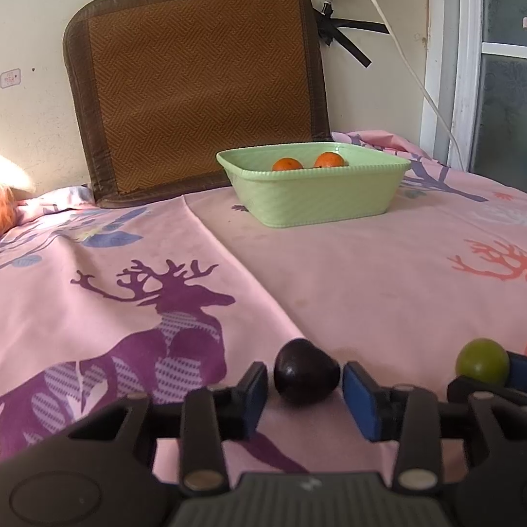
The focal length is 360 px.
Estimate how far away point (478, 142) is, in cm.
61.5
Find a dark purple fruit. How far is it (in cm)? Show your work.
Position in the image: (306, 373)
Endpoints: (277, 355), (329, 394)
Span in the image = sqrt((329 - 277)**2 + (394 - 355)**2) = 65 px
Physical span ~ 2.7 cm
Distance from the camera = focal length * physical span / span in the image = 360 * 2.7 / 65 = 15.0 cm
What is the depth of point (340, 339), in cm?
19.4
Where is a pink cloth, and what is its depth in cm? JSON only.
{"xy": [33, 331], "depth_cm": 18.2}
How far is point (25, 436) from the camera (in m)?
0.120
